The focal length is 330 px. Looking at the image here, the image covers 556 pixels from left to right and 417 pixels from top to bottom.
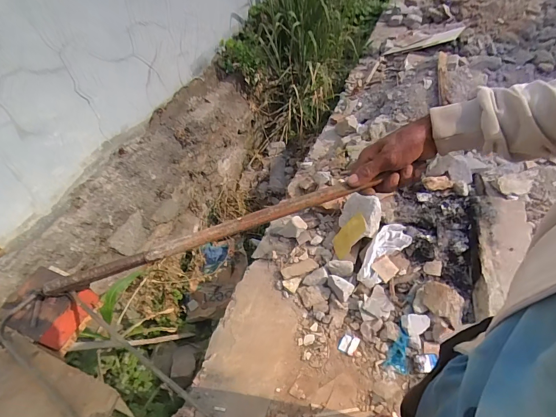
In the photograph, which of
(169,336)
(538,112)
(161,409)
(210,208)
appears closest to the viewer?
(538,112)

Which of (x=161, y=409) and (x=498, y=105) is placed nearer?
(x=498, y=105)

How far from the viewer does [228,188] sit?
98.92 inches

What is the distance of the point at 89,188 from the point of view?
61.81 inches

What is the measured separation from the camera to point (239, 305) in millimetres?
1532

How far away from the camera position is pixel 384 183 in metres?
0.48

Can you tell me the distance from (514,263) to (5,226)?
2.05 meters

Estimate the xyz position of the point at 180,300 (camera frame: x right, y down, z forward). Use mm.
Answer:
(-595, 566, 2018)

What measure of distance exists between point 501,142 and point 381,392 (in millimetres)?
1158

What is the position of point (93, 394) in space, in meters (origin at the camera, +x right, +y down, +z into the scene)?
(-0.224, 0.225, 0.398)

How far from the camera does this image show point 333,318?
4.750 ft

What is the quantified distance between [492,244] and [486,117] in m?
1.25

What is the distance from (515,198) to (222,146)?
1.75 meters

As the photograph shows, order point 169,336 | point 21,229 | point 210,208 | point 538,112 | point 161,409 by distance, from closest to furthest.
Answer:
point 538,112
point 21,229
point 161,409
point 169,336
point 210,208

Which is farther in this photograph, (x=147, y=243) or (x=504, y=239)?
(x=147, y=243)

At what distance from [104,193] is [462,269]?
1.71 metres

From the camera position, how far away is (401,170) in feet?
1.54

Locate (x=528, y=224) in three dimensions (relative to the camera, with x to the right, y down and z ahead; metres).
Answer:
(1.129, 0.073, 1.493)

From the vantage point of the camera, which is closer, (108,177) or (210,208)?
(108,177)

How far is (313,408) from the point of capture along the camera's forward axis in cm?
124.5

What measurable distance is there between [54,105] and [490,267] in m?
1.91

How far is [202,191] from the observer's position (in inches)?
87.79

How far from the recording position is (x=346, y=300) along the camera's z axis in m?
1.48
